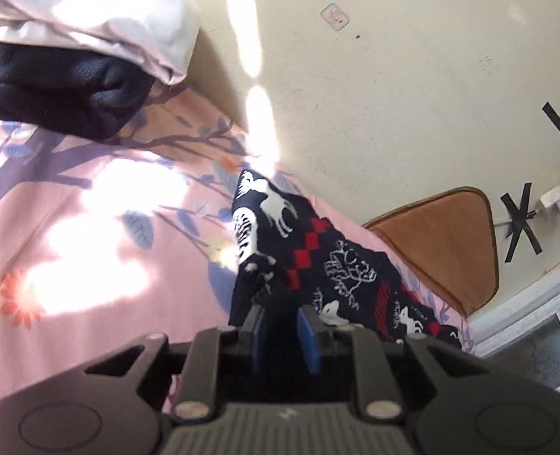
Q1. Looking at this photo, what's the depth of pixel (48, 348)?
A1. about 12.6 centimetres

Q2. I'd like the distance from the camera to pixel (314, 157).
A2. about 45.9 centimetres

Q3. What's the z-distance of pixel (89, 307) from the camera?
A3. about 15.8 centimetres

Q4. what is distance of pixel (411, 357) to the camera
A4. about 8.3 centimetres

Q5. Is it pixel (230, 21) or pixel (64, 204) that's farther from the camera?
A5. pixel (230, 21)

